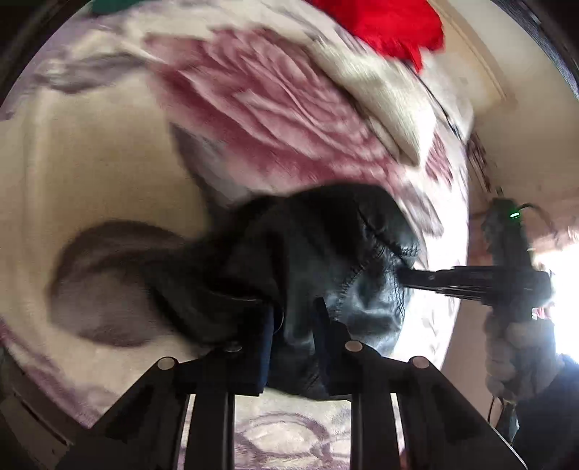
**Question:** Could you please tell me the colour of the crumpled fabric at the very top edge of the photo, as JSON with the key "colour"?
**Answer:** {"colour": "red"}

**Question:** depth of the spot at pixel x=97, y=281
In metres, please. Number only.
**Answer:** 0.16

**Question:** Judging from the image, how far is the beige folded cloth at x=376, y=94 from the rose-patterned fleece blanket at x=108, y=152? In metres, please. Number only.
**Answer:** 0.45

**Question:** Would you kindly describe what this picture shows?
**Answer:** A dark piece of clothing lies bunched up on a flower-patterned blanket, with black gripper jaws at the bottom, another black device at the right, and red and cream fabrics near the top.

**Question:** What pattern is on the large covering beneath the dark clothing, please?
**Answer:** It has a pattern of large flowers.

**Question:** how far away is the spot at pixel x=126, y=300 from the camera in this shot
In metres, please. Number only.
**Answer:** 0.17

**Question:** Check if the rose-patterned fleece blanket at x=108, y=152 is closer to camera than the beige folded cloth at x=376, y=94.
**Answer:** Yes

